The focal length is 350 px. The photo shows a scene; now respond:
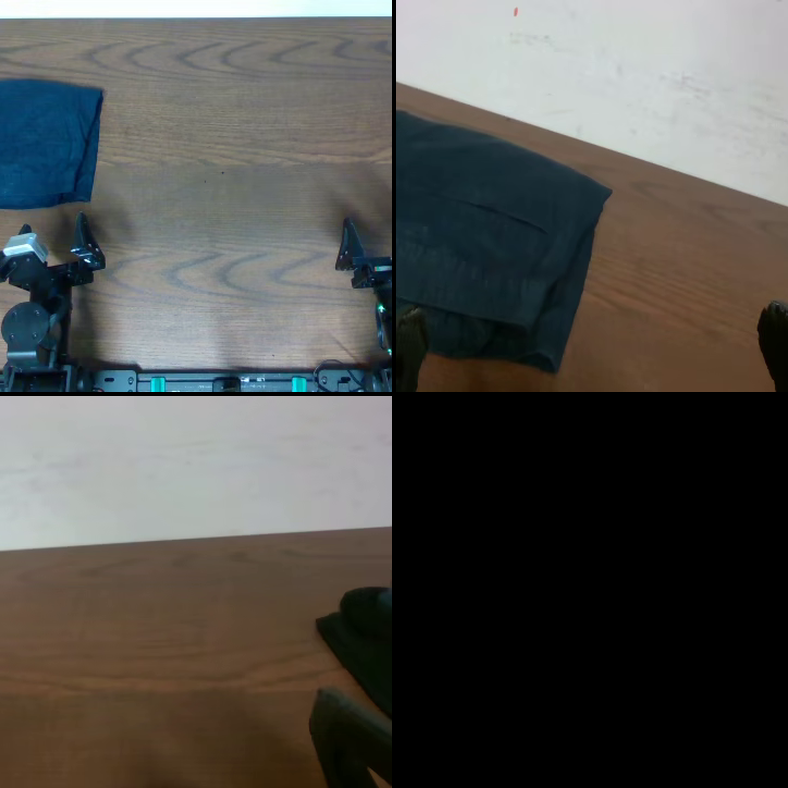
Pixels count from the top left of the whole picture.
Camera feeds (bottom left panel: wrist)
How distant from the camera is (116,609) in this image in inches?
16.75

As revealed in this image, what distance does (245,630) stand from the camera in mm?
391

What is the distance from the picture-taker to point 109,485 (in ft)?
1.76

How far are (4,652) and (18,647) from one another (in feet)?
0.05

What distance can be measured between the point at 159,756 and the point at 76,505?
0.42 metres

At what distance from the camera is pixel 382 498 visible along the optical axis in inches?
22.99

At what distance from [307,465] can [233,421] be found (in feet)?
0.42

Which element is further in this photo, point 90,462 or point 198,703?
point 90,462

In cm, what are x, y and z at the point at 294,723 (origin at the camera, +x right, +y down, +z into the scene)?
(7.5, 10.3, 29.4)

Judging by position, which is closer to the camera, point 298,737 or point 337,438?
point 298,737

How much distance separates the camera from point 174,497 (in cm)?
55.4

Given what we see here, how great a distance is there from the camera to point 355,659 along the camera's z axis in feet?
1.14

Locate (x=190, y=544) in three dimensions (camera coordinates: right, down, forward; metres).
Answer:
(-0.010, -0.076, 0.574)

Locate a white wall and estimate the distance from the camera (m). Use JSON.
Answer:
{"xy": [116, 462], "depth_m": 0.519}

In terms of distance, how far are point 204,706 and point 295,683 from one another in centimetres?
8.5

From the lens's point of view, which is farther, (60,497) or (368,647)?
(60,497)

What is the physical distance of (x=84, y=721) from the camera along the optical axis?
0.29m

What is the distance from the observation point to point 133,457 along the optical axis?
0.52 m
